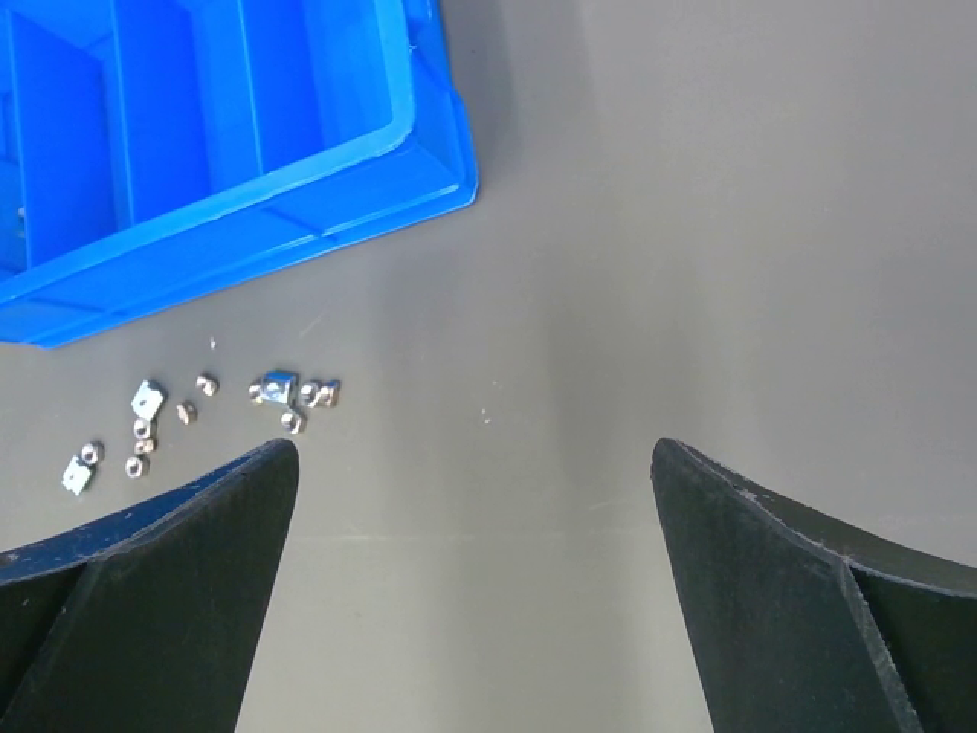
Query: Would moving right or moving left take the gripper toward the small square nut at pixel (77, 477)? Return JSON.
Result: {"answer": "left"}
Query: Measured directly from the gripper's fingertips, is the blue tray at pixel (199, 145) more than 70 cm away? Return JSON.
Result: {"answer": false}
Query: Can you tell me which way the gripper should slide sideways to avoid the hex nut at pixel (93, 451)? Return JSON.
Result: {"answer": "right"}
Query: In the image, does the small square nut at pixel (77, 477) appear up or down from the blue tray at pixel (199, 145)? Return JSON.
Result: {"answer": "down"}
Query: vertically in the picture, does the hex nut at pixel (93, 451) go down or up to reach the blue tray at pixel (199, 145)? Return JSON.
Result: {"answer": "up"}
